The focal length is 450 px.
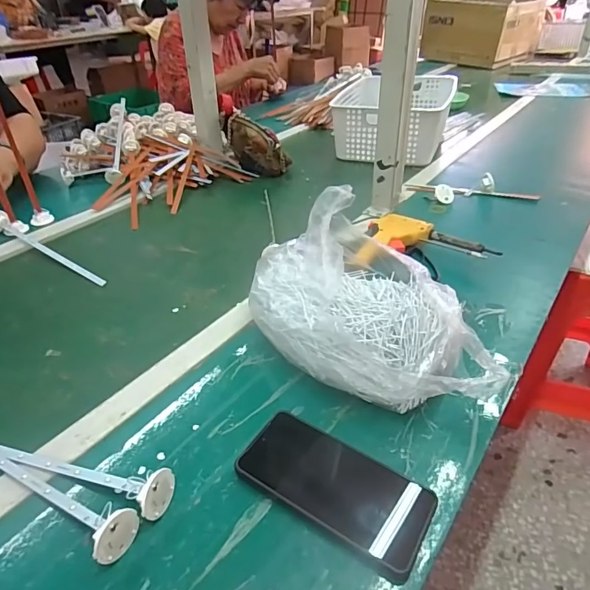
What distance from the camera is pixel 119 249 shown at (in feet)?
2.479

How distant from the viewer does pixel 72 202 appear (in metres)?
0.984

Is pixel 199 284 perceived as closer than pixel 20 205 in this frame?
Yes

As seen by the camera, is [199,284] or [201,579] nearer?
[201,579]

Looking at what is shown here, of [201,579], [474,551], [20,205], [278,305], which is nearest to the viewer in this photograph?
[201,579]

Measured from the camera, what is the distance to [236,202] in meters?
0.914

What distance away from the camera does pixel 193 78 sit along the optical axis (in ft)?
3.122

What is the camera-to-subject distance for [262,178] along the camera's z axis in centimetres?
101.5

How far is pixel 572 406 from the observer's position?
4.199 feet

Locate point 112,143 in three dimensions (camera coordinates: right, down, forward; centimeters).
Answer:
(-43.1, -35.8, 106.2)

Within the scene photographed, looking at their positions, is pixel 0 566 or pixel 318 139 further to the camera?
pixel 318 139

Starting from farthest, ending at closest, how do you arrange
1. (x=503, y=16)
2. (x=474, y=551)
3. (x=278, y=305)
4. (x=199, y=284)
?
(x=503, y=16) → (x=474, y=551) → (x=199, y=284) → (x=278, y=305)

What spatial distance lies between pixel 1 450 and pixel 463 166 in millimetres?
1016

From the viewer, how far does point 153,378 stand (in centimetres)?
50.4

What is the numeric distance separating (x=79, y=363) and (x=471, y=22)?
2.293 m

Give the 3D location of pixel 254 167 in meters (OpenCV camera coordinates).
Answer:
(-0.091, -0.287, 1.016)

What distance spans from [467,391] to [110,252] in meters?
0.592

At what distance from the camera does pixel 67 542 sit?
351mm

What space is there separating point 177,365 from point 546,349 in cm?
107.1

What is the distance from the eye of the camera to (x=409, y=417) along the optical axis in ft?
1.497

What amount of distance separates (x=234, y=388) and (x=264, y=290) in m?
0.115

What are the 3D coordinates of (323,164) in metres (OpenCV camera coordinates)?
(0.069, -0.315, 1.084)

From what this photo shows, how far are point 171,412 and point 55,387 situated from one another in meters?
0.153
